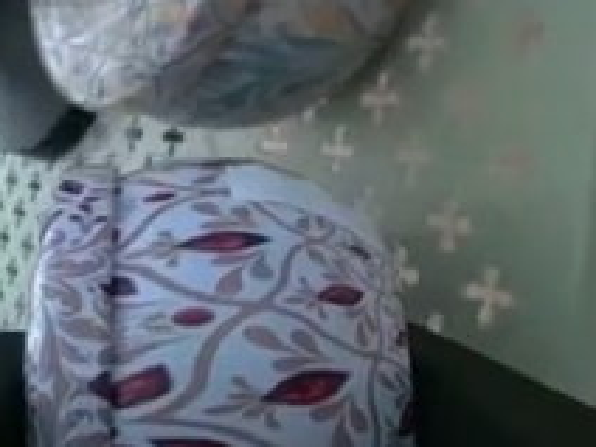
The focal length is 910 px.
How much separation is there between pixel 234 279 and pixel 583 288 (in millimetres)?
44

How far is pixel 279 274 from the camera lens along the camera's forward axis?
0.306 feet

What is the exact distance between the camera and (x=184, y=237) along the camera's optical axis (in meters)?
0.094

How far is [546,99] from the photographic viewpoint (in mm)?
117

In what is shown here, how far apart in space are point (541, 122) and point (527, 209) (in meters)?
0.011

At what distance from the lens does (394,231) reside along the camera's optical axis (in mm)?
134

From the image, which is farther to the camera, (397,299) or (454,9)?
(454,9)

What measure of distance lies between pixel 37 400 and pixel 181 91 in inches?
1.94

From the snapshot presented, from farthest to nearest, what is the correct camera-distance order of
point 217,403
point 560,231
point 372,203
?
1. point 372,203
2. point 560,231
3. point 217,403

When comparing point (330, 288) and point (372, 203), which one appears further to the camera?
point (372, 203)

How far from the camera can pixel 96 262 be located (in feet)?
0.290

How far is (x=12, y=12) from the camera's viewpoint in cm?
20.3

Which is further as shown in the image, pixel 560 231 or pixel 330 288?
pixel 560 231

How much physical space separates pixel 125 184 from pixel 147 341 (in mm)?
23

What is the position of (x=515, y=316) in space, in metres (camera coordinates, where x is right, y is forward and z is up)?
(0.026, 0.119, -0.011)

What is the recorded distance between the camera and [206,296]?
0.089m

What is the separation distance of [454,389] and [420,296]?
4.0cm

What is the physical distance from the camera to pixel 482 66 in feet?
0.407

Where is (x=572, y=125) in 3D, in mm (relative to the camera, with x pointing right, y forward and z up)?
(31, 114, 12)

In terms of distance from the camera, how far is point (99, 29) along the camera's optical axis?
4.82 inches

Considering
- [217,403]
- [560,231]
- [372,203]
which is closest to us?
[217,403]

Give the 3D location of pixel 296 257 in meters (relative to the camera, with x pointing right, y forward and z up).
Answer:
(-0.001, 0.095, -0.003)

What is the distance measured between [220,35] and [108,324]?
0.044 metres
